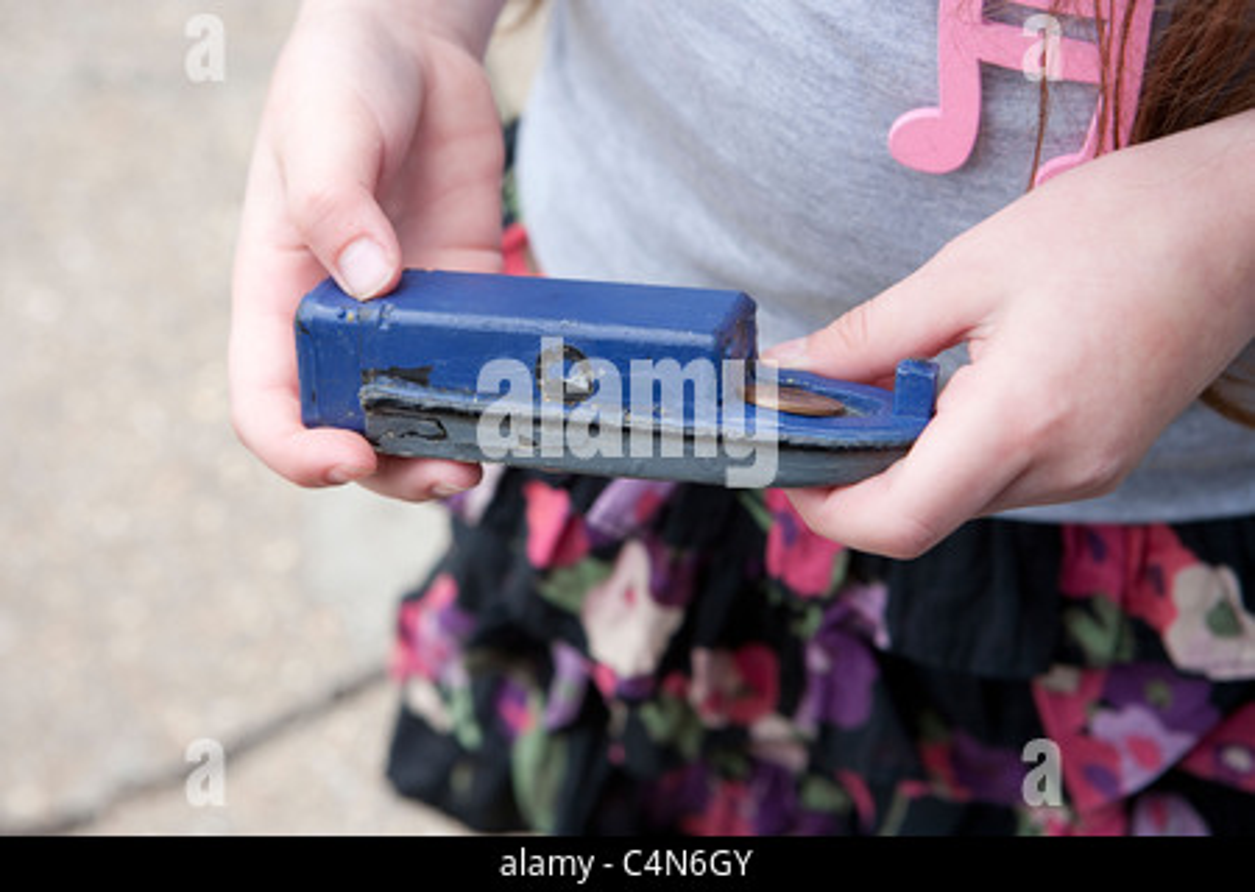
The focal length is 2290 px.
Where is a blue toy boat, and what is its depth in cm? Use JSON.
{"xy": [592, 383], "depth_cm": 52.0}
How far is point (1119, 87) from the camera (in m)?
0.538
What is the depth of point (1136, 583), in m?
0.643
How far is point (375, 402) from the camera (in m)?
0.537
